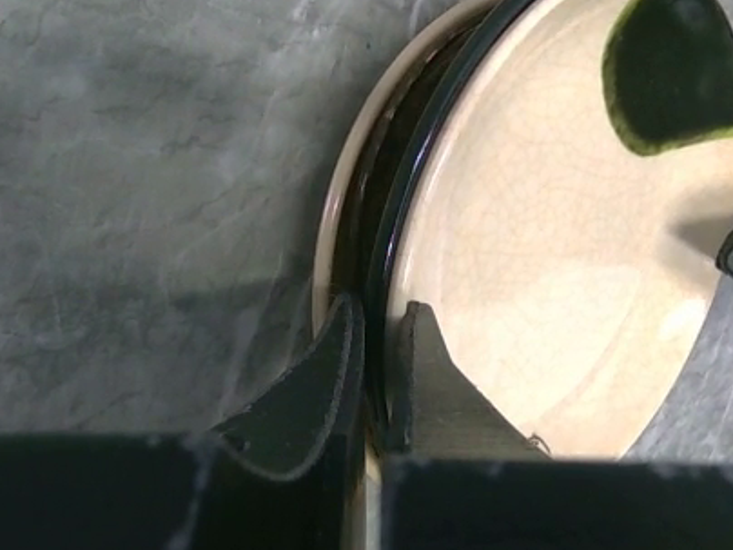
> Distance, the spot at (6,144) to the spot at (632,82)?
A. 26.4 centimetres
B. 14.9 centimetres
B
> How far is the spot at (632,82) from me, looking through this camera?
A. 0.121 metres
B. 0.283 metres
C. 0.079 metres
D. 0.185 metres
D
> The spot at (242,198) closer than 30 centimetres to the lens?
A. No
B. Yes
B
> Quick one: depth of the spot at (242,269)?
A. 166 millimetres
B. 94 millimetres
A
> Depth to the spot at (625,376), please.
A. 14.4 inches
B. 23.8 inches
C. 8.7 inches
C
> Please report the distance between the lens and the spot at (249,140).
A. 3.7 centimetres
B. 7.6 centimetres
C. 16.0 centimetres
C
